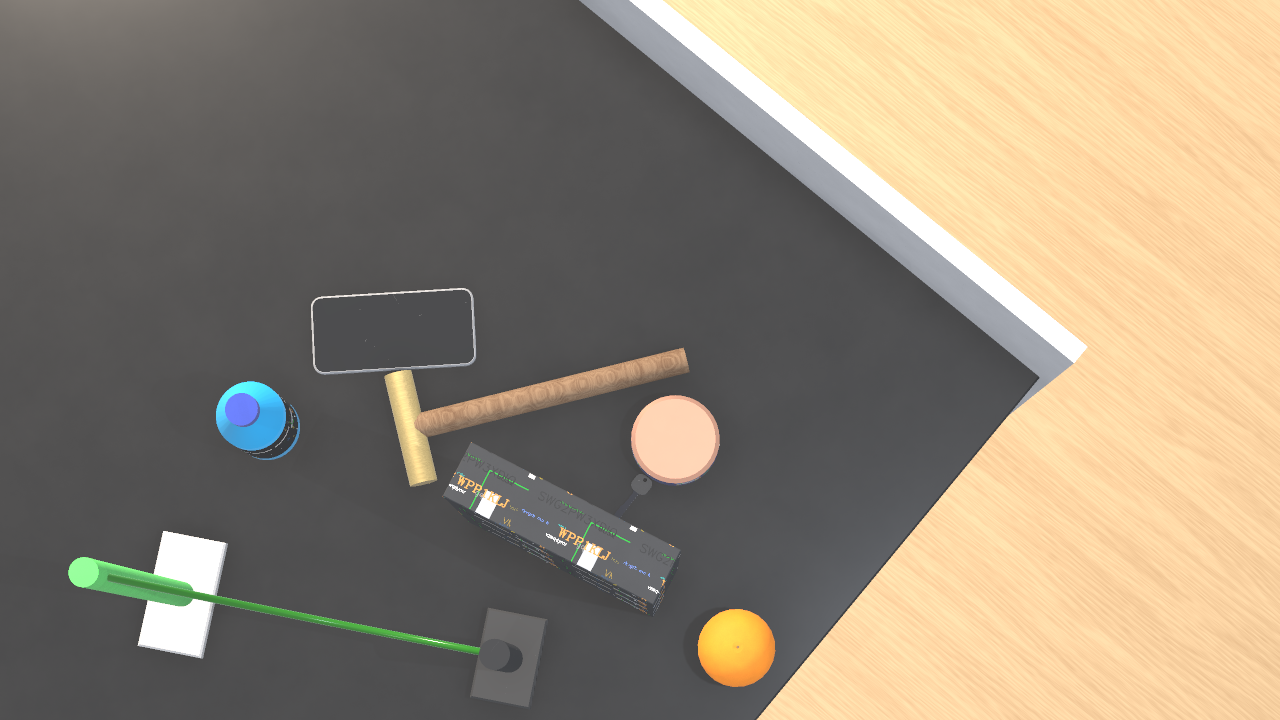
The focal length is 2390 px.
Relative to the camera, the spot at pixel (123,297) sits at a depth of 2.35 meters.
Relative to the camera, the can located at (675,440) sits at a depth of 2.29 meters.
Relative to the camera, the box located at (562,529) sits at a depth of 2.01 meters.
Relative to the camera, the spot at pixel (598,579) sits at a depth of 2.07 meters.
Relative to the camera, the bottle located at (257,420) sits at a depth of 2.20 meters.
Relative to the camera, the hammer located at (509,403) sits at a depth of 2.31 meters.
